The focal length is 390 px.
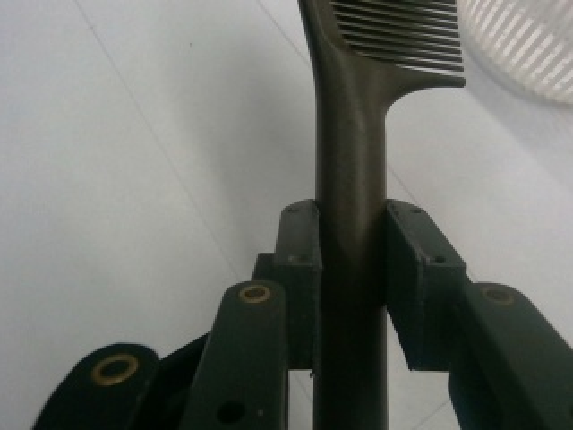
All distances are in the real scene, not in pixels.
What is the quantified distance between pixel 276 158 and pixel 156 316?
0.089 meters

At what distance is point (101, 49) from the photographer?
0.212 m

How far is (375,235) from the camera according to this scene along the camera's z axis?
0.084m

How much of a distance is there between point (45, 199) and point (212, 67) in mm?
104

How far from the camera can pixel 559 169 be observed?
0.665 ft

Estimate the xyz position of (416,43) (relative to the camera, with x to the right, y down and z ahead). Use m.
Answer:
(0.032, -0.042, 0.093)

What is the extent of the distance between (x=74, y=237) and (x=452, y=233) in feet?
0.559

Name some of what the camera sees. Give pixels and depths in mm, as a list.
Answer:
- teeth [401,31]: 93 mm
- narrow stem [348,223]: 82 mm

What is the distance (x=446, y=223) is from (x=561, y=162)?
0.084 m

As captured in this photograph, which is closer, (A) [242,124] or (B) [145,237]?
(B) [145,237]

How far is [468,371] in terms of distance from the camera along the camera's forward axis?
0.204 ft

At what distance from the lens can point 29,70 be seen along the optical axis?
0.203 meters

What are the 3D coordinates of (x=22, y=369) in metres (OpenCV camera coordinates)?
(-0.097, 0.057, 0.151)

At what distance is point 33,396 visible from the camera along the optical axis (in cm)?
14.7

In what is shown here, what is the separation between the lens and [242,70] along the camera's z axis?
21.3 centimetres

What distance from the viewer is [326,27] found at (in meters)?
0.089

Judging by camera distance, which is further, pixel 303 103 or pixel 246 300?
pixel 303 103

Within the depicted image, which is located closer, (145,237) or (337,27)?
(337,27)
